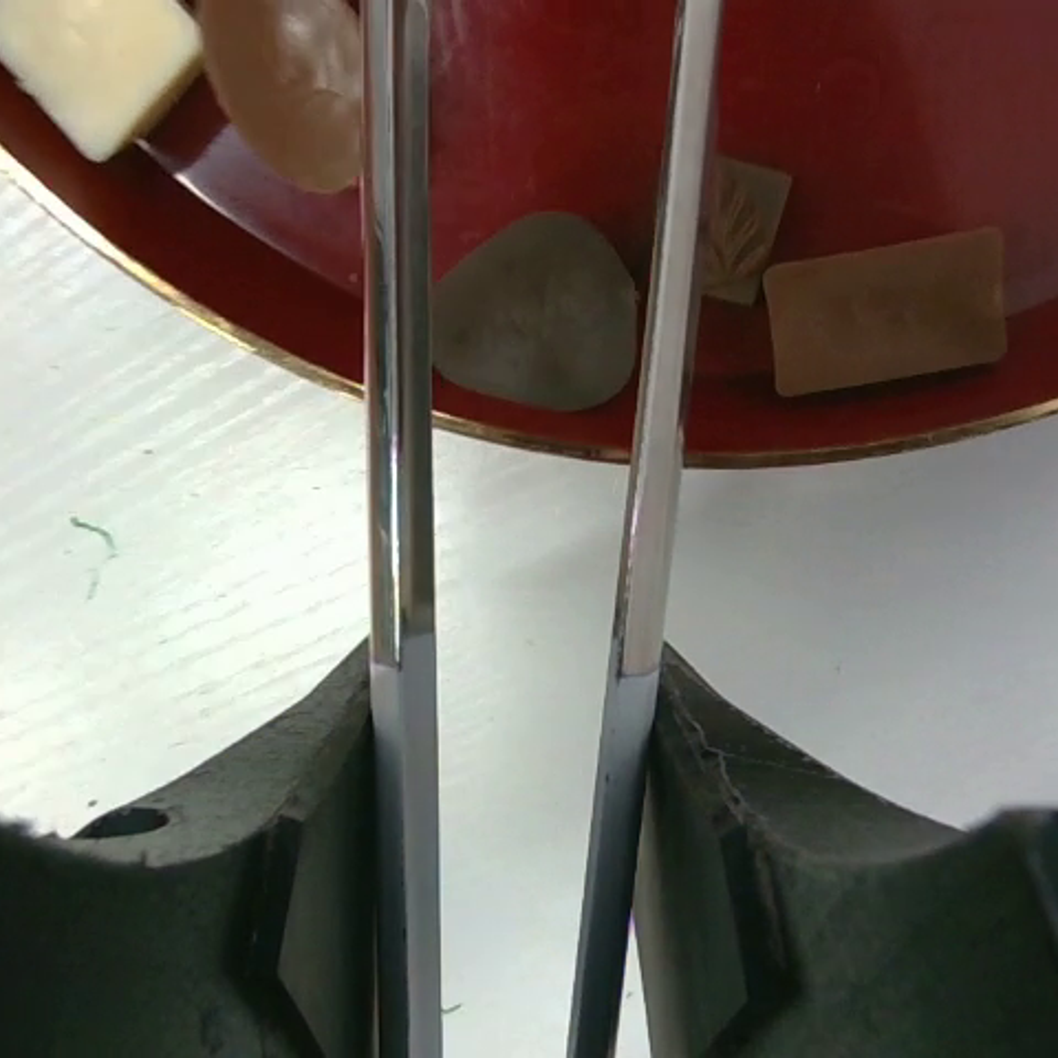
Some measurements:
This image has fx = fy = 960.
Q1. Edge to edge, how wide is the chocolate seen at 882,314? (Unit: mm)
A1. About 20 mm

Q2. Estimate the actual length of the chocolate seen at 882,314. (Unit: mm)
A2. About 36 mm

